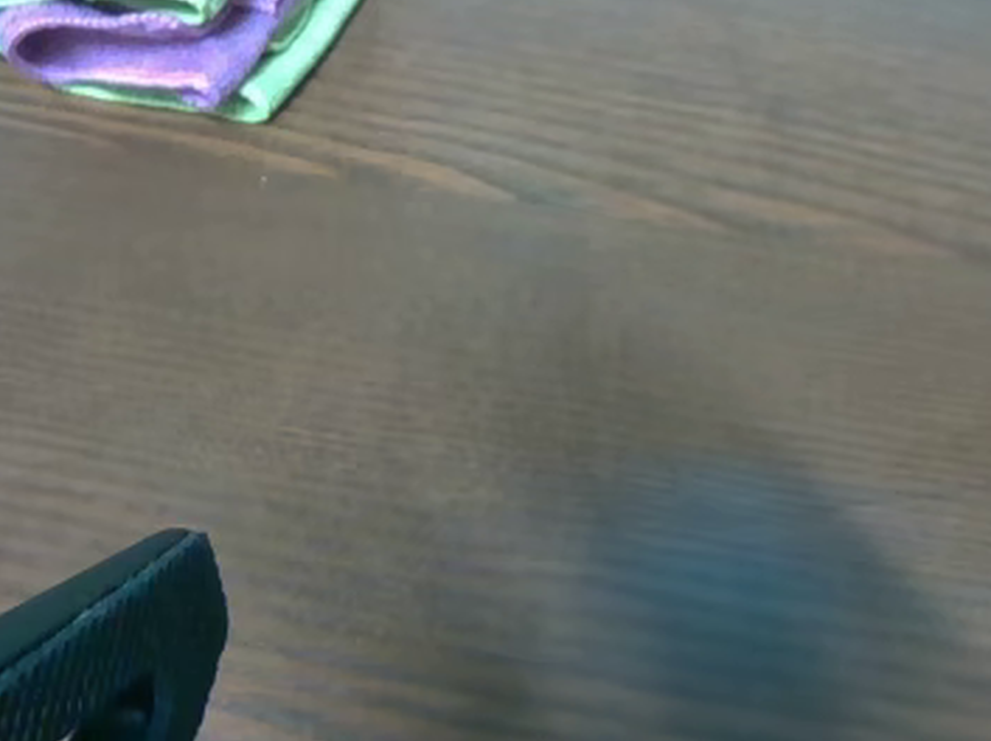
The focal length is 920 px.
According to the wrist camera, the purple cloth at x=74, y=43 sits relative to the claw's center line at 0.5 centimetres up.
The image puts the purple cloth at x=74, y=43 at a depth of 30.0 centimetres.
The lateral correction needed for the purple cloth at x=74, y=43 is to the left.
